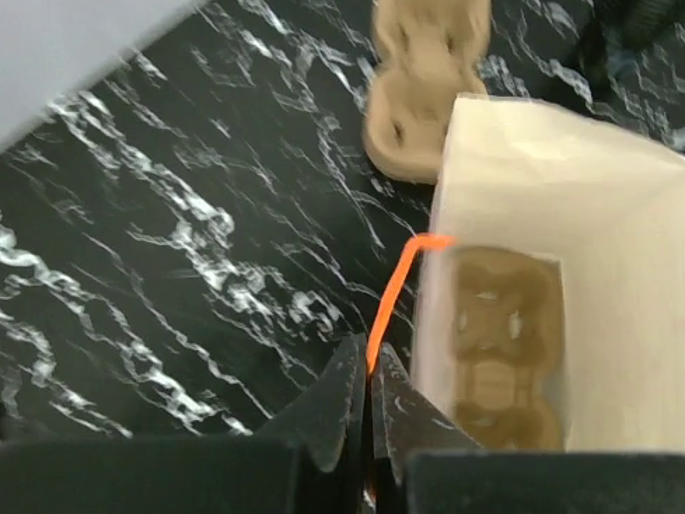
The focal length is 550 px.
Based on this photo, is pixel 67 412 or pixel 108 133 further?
pixel 108 133

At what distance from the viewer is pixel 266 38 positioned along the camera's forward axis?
58.7 cm

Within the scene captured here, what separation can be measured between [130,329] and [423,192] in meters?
0.296

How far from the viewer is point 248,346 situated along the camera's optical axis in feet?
1.585

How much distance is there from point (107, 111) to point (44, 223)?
0.126m

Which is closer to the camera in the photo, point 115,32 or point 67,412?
point 67,412

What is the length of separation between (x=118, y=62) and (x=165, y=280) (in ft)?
0.787

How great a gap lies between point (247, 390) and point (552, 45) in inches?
18.71

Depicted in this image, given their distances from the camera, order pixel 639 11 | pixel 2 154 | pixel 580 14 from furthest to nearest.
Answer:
pixel 580 14
pixel 2 154
pixel 639 11

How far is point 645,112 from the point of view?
558mm

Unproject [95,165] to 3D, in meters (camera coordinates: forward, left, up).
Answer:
(0.541, 0.235, 0.086)

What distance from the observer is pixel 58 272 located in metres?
0.507

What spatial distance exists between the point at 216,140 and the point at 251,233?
10.4 centimetres

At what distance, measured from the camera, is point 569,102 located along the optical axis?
562mm

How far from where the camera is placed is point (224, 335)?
0.487 meters

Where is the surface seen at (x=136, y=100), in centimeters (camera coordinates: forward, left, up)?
(56.4, 20.4, 15.5)

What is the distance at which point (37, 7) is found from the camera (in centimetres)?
47.9

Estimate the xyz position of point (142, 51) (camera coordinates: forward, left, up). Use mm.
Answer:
(583, 204, 210)

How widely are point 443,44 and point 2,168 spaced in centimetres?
44.2

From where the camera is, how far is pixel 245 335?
1.596 ft

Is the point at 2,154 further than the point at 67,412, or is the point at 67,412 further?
the point at 2,154

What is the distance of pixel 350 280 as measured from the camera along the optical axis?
50.1 cm

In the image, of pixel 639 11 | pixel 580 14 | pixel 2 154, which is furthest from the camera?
pixel 580 14
